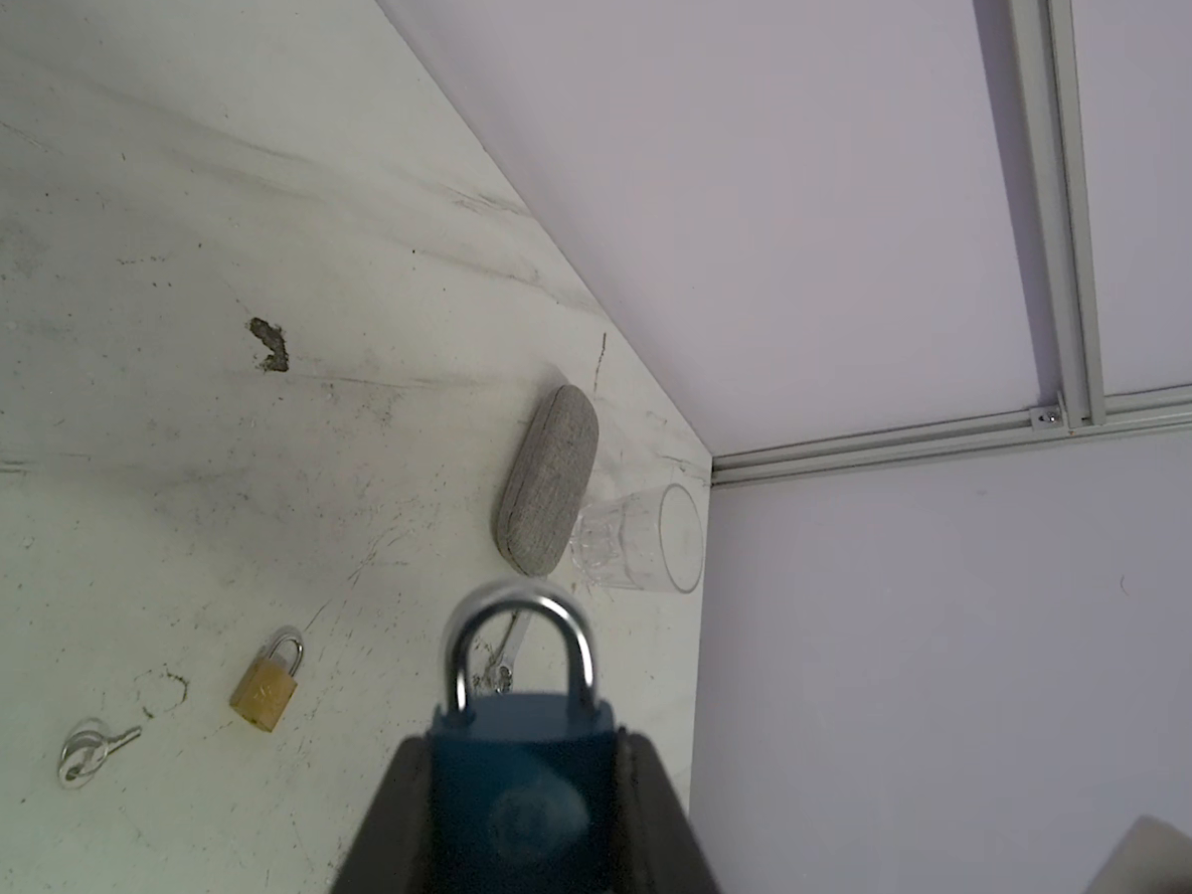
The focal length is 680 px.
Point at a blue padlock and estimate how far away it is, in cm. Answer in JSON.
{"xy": [521, 748], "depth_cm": 8.3}
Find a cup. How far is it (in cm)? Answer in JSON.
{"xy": [636, 539], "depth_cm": 54.6}
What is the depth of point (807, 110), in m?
0.526
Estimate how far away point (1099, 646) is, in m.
0.615
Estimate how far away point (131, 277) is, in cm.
32.7
